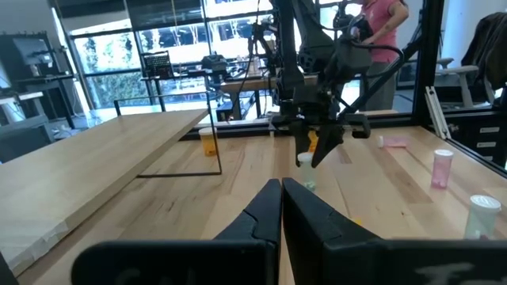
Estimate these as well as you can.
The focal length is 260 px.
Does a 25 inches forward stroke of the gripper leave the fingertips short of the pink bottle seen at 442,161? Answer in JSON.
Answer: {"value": false}
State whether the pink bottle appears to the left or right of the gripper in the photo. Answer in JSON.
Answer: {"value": "right"}
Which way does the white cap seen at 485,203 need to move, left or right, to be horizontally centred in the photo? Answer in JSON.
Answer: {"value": "left"}
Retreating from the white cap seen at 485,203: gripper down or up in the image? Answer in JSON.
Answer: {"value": "up"}
